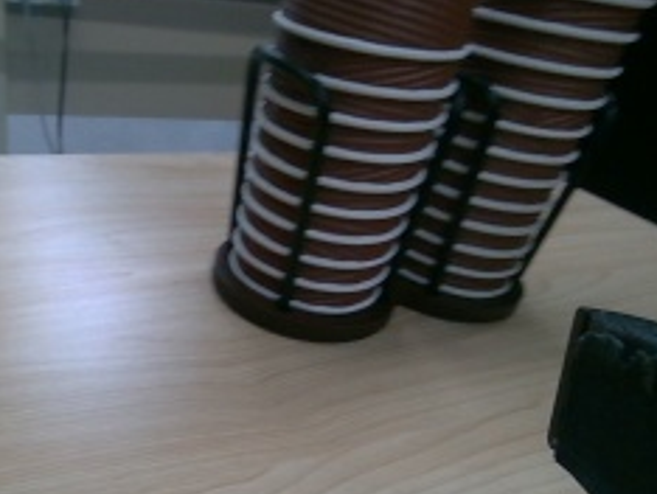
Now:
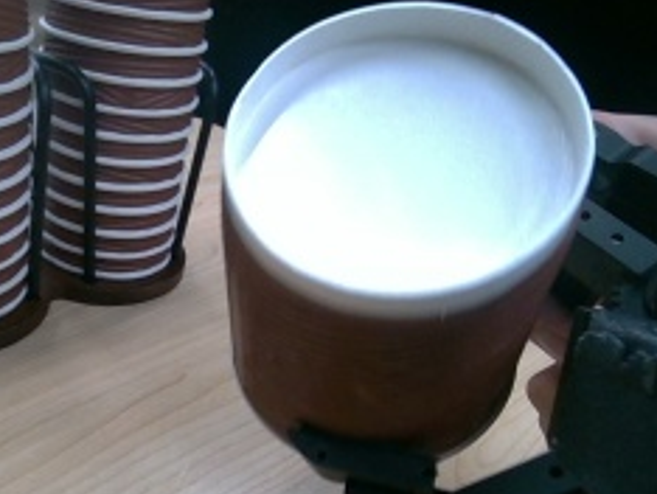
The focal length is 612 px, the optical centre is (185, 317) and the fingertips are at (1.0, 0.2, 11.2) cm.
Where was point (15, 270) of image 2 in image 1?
[380, 269]
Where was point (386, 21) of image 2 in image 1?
out of view
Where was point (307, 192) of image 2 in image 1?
out of view
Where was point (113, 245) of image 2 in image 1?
[465, 261]
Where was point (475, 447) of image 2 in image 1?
out of view
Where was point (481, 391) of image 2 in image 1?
out of view
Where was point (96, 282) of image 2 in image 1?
[438, 295]
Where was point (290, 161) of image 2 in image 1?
out of view
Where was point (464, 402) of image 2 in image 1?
out of view
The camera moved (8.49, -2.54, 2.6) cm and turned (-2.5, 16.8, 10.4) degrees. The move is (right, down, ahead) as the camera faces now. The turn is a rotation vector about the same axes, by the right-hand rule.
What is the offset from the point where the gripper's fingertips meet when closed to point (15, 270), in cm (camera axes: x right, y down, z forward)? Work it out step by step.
Match in image 1: (380, 269)
Lens distortion: small
With the camera's turn undone = (380, 269) rotated by (2.5, -16.8, -10.4) degrees = (182, 228)
Disparity in x = 182 - 15 = 167 px
Pixels from centre = 182 - 185 = -3 px
Depth = (focal length * move right - pixels from centre * move ahead) / disparity = (612 * 8.49 - (-3) * 2.6) / 167 = (5195.88 - (-7.8)) / 167 = 5203.68 / 167 = 31.2 cm
Right of the camera = (x - centre x) * depth / focal length = (15 - 185) * 31.2 / 612 = -8.7 cm
Down from the camera = (y - centre y) * depth / focal length = (270 - 317) * 31.2 / 612 = -2.4 cm
From the fingertips = (right, down, depth) - fingertips = (-8.7, -2.4, 31.2) - (1.0, 0.2, 11.2) = (-9.7, -2.6, 20.0) cm
Between the fingers? no
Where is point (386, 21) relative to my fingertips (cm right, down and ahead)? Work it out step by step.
Match in image 1: out of view, so can't triangulate
Depth by eye ~ 12.0 cm
Right of the camera = (x - centre x) * depth / focal length = (386 - 185) * 12.0 / 612 = 3.9 cm
Down from the camera = (y - centre y) * depth / focal length = (21 - 317) * 12.0 / 612 = -5.8 cm
From the fingertips = (right, down, depth) - fingertips = (3.9, -5.8, 12.0) - (1.0, 0.2, 11.2) = (2.9, -6.0, 0.8) cm
Between the fingers? no
